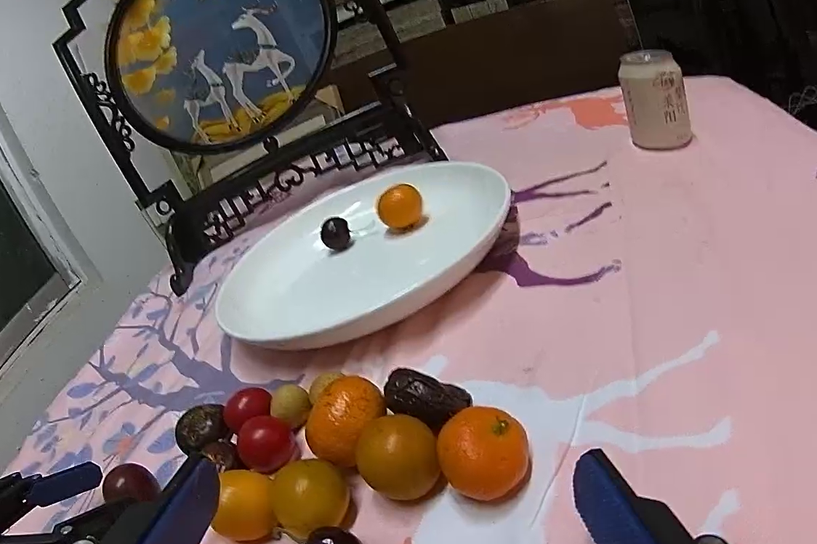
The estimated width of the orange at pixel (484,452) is 0.036 m.
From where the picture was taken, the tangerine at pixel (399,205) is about 0.373 m away.
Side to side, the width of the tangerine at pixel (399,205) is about 0.039 m.
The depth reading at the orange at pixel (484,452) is 0.162 m.
